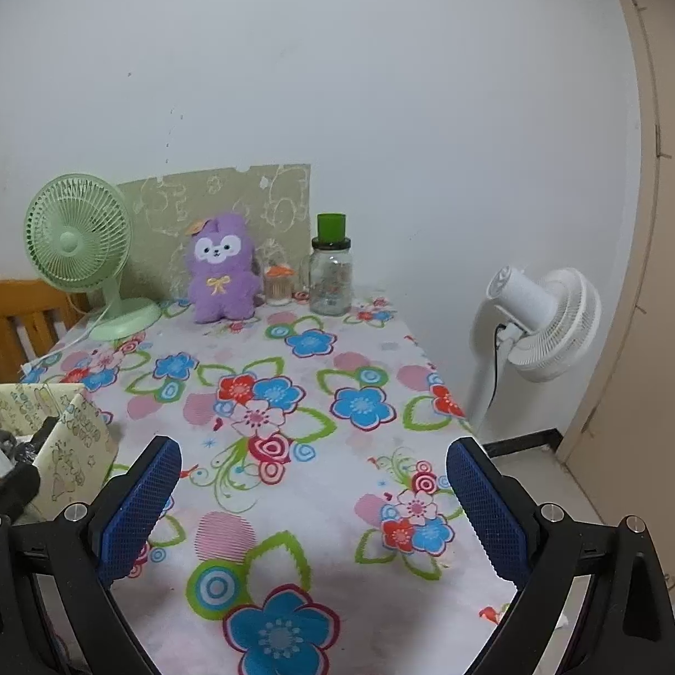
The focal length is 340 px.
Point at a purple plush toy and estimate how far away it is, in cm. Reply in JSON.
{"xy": [225, 284], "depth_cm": 60.4}
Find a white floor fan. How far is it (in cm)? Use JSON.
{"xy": [553, 314], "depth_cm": 61.4}
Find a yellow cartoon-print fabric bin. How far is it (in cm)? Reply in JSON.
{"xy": [74, 462], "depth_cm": 24.5}
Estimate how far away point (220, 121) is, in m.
0.563
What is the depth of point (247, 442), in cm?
35.7
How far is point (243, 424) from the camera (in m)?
0.387
